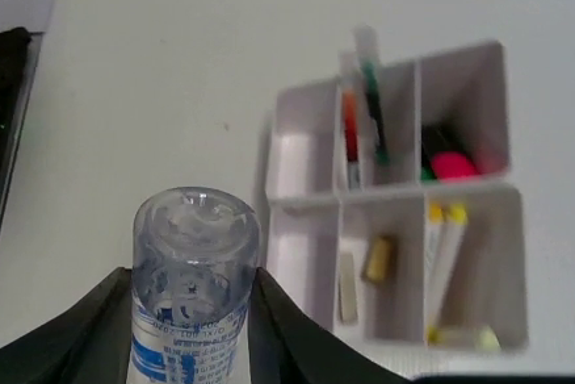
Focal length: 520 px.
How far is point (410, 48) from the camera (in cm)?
47.3
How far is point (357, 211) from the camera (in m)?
0.361
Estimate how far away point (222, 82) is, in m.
0.495
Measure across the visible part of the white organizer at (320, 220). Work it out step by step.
Physical size ≈ 15.8 cm
Edge pixels: (271, 206), (518, 195)
Size in pixels = √((518 − 271)² + (206 − 195)²) = 247 px
